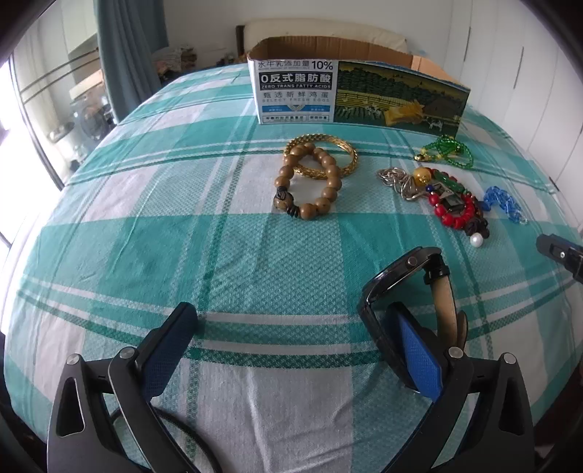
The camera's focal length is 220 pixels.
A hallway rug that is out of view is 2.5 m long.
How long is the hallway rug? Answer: The hallway rug is 2.5 m long.
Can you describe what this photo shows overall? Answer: A table with a green and white striped cover holds several beaded bracelets and bangles, a curved black band and a printed cardboard box. Black gripper parts reach in from the bottom of the photo. Chairs stand around the far side of the table.
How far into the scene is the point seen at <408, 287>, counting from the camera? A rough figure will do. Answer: ~12 centimetres.
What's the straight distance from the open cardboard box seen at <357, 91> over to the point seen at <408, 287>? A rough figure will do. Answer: ~21 centimetres.
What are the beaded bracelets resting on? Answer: They are resting on the green and white cover of the table.
